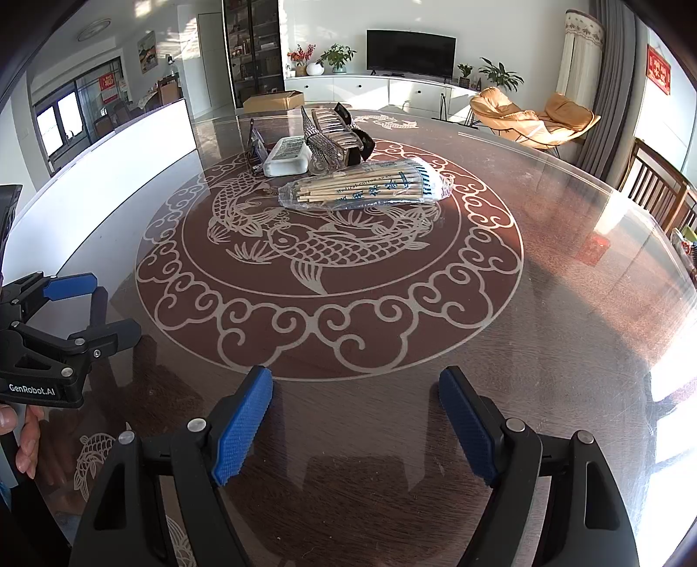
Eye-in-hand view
estimated depth of the surface at column 224, row 454 (metres): 0.063
camera depth of the surface at column 239, row 455 (metres): 0.075
point-to-point distance the surface at column 450, row 383–the surface at column 239, row 455 (metres): 0.087
